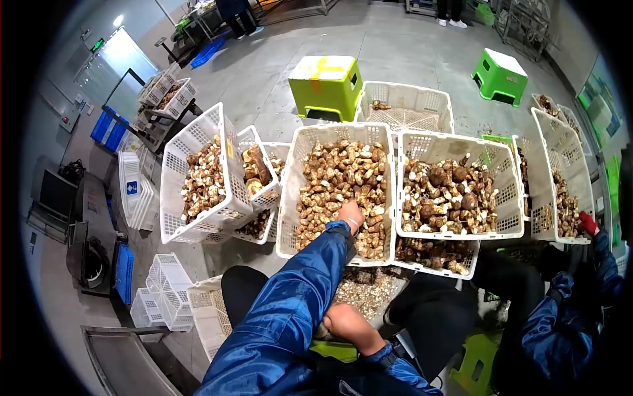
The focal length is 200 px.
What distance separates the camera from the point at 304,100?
1109mm

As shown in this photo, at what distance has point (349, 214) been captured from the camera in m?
0.595

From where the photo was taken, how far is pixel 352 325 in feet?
1.100

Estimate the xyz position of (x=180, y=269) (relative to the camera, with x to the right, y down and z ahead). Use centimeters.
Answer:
(-100.7, 50.7, 104.5)

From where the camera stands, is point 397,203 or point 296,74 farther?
point 296,74

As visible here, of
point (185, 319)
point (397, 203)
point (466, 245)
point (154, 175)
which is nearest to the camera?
point (397, 203)

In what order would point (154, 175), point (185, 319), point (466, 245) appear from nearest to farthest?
1. point (466, 245)
2. point (185, 319)
3. point (154, 175)

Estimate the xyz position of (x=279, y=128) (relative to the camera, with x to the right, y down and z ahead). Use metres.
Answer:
(-0.315, -0.444, 1.257)

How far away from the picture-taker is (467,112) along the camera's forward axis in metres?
1.024

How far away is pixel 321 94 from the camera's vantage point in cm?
98.4

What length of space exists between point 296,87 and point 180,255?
4.666 ft

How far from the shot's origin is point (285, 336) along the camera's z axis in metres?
0.205

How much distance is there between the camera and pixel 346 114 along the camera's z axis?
105.3 centimetres

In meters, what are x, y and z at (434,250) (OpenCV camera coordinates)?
(0.387, 0.201, 0.641)

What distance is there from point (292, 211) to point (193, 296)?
0.825 meters

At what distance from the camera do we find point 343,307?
0.375 metres

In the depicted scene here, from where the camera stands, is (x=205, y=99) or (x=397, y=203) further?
(x=205, y=99)

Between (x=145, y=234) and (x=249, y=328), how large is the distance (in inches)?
76.32

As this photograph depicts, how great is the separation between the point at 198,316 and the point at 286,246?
2.428 feet

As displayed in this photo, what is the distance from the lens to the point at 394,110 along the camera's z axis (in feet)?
3.640

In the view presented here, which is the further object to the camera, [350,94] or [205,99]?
[205,99]

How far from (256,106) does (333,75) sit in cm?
82.4

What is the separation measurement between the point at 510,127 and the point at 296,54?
2.068 m
